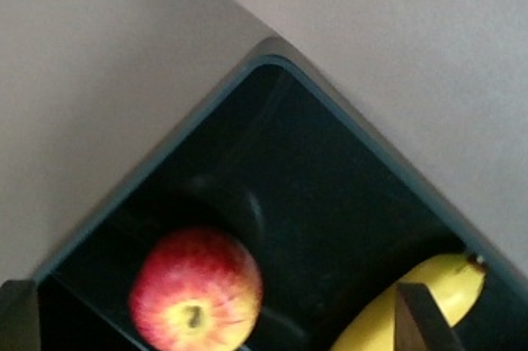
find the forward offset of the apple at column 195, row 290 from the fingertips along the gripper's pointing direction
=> 6.2 in
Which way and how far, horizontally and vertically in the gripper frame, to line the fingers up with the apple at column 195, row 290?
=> left 0.9 in, down 2.4 in
